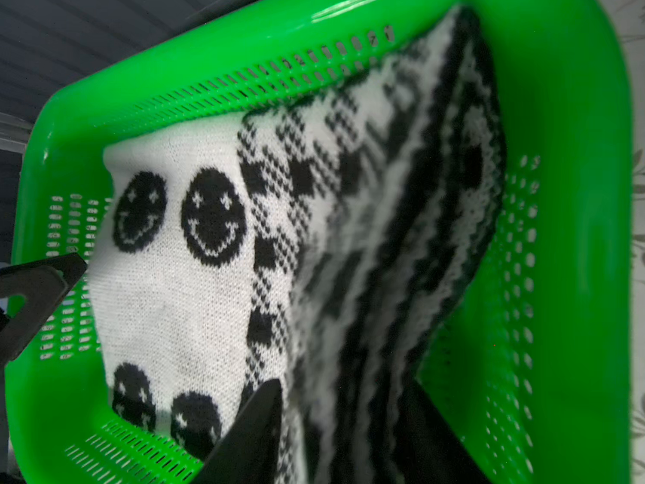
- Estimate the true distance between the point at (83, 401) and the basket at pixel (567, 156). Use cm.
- ~35.4 centimeters
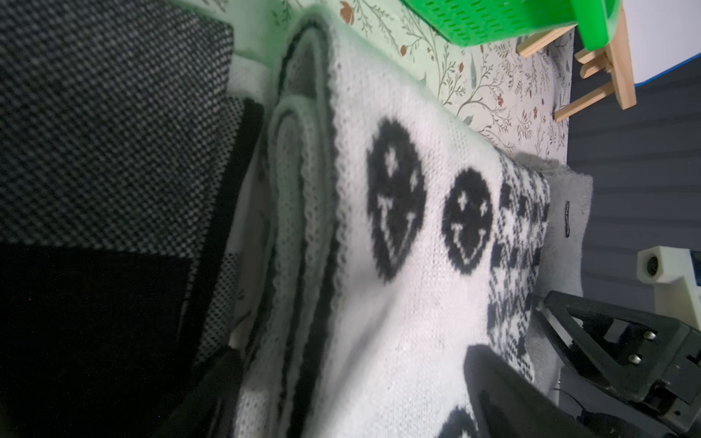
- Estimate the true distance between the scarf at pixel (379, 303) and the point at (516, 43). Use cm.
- ~36.7 centimeters
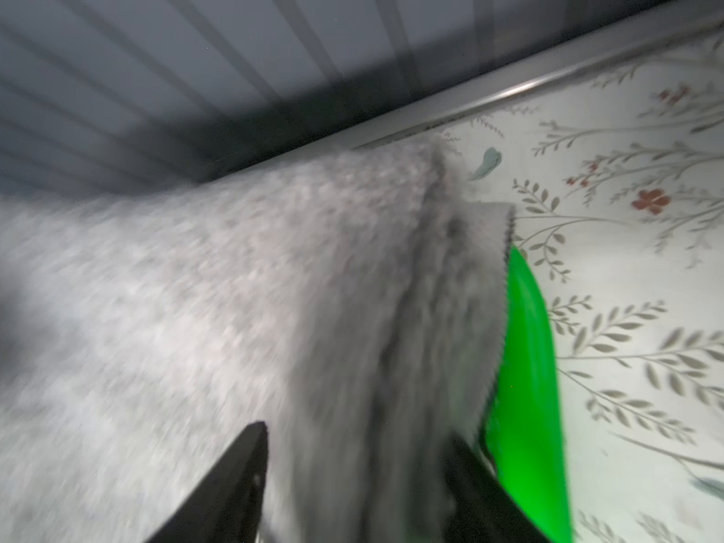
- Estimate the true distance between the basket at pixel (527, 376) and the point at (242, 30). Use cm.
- ~22.5 centimeters
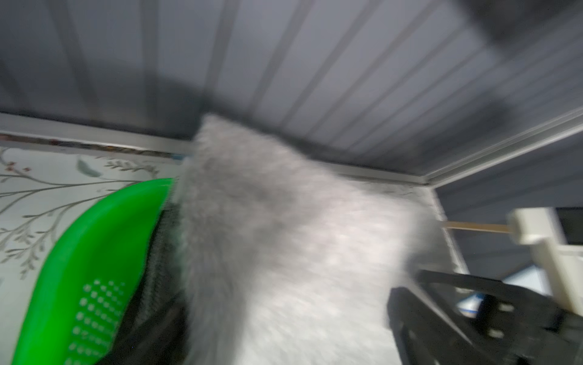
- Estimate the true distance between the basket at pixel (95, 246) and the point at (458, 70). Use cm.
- ~42.0 centimeters
